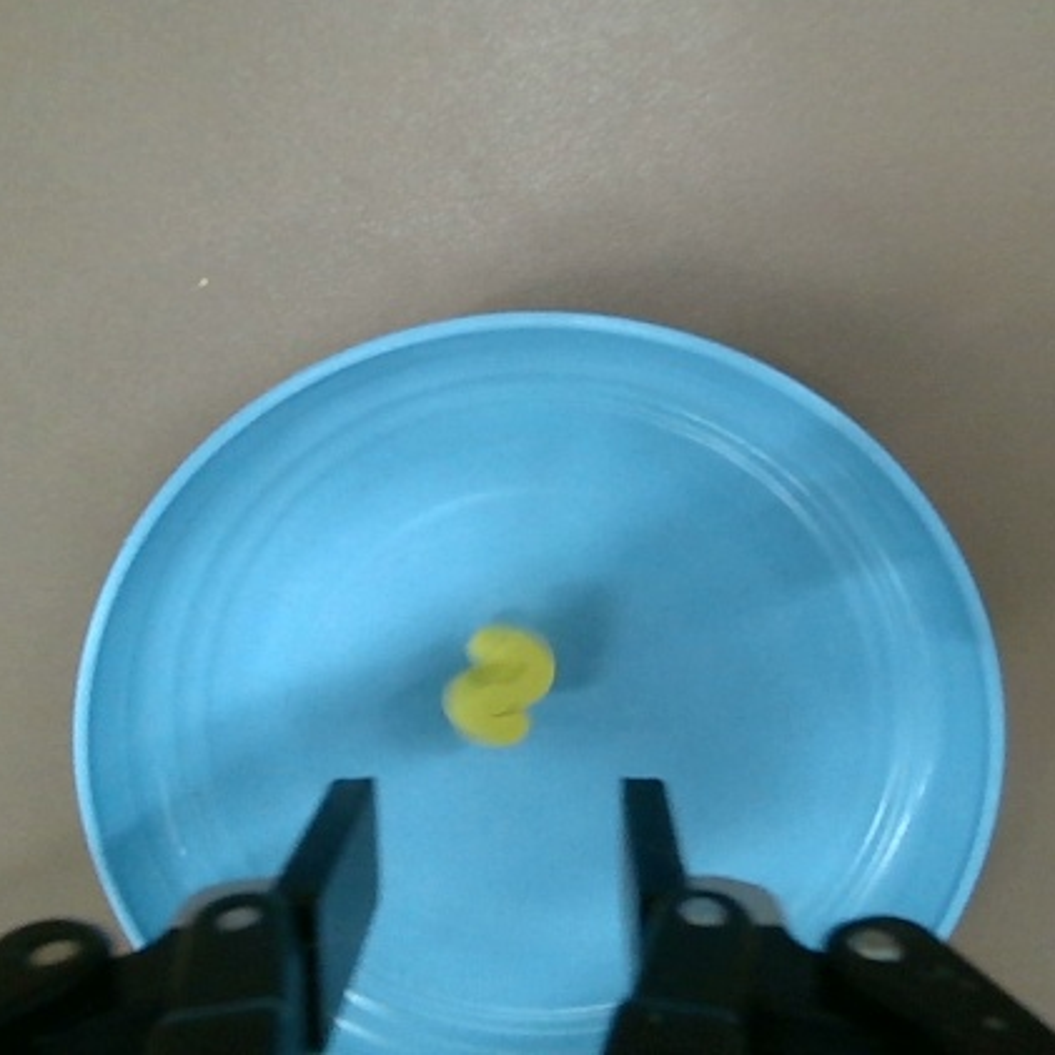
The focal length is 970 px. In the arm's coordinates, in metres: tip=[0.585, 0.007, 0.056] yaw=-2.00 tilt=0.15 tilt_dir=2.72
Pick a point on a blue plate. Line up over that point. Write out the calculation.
Blue plate: at (800, 580)
Going straight down, the gripper lands at: (508, 696)
Gap right in the picture ≈ 0.065 m
Gap up in the picture ≈ 0.022 m
Picture right, in the arm's axes = (cos(yaw), sin(yaw)) = (cos(-2.00), sin(-2.00)) = (-0.416, -0.909)
Picture up, in the arm's axes = (-sin(yaw), cos(yaw)) = (0.909, -0.416)
Move = gap right × picture right + gap up × picture up = 0.065 × (-0.416, -0.909) + 0.022 × (0.909, -0.416) = (-0.007, -0.068) m
New position = tip + move = (0.585, 0.007) + (-0.007, -0.068) = (0.578, -0.061) m
Length of the move = √((-0.007)² + (-0.068)²) = 0.068 m
Lined up to begin with (within 0.02 m)? 0.068 ≥ 0.02, so no
